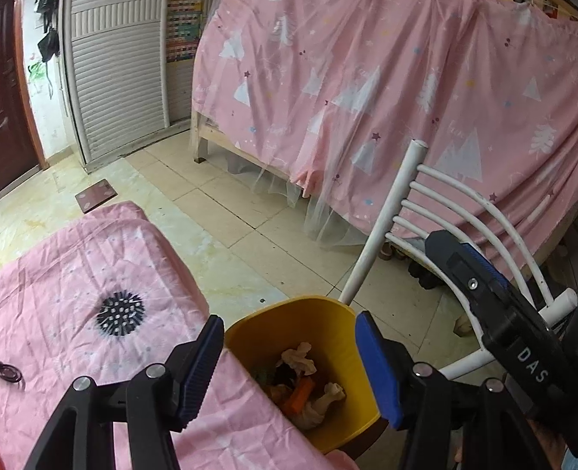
- How far off is the small brown mat located at x=97, y=195 from whoever took this picture?
- 1.396 metres, roughly.
- closer one? the pink curtain located at x=394, y=68 / the spot at x=318, y=342
- The spot at x=318, y=342, by the look of it.
- Find the distance between the spot at x=280, y=329 and the camera.
- It's roughly 0.409 metres from the lens.
- From this vantage point, how far off is the shuttered wardrobe located at x=114, y=59?
- 1.199 metres from the camera.
- What's farther from the viewpoint: the yellow bin located at x=321, y=331 or the black spiky ball located at x=120, y=313?
- The more distant is the yellow bin.
- Can you tell if the spot at x=259, y=129 is more than 0.6 metres away from the camera?
- Yes.
- Please determine whether the spot at x=142, y=326 is closer to the camera than the spot at x=462, y=249.
- No.
- Please tell me whether the spot at x=236, y=107 or the pink-clothed table located at x=71, y=270 is farther from the camera.
- The spot at x=236, y=107, it's more distant.
